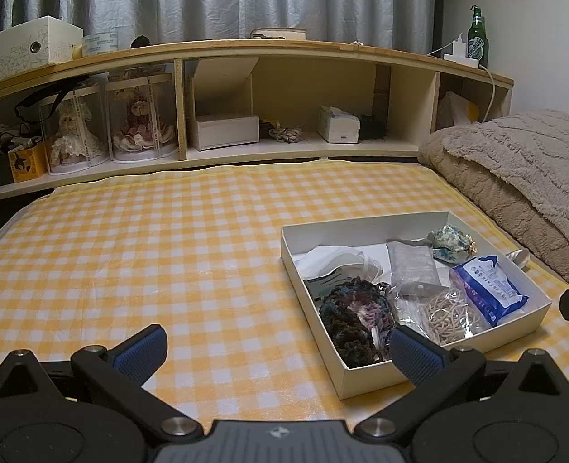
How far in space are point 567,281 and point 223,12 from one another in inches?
45.21

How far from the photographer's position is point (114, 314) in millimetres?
389

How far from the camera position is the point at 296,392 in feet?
1.03

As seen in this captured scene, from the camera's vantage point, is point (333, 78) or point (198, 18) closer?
point (198, 18)

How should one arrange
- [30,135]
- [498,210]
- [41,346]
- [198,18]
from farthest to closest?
[198,18] → [30,135] → [498,210] → [41,346]

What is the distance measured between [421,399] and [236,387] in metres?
0.29

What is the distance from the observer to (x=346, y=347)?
0.31 metres

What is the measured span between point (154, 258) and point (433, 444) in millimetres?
500

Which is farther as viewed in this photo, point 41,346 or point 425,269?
point 425,269

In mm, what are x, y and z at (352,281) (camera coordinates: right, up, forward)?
(74, -54, 361)

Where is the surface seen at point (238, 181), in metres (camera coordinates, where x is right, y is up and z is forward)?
(-0.099, 0.108, 0.729)

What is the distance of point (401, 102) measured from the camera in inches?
40.42

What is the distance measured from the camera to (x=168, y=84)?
29.73 inches

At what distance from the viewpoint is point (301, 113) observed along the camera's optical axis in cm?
104.9

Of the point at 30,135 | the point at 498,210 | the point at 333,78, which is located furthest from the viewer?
the point at 333,78

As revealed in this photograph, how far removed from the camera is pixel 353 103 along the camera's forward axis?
1.08 metres

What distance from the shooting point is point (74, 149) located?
75.2 centimetres

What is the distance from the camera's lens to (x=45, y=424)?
4.7cm

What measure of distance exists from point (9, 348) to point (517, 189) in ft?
3.05

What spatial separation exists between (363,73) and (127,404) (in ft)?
3.85

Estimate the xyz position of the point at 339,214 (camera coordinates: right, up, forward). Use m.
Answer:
(0.105, 0.033, 0.640)

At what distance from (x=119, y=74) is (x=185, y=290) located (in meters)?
0.61
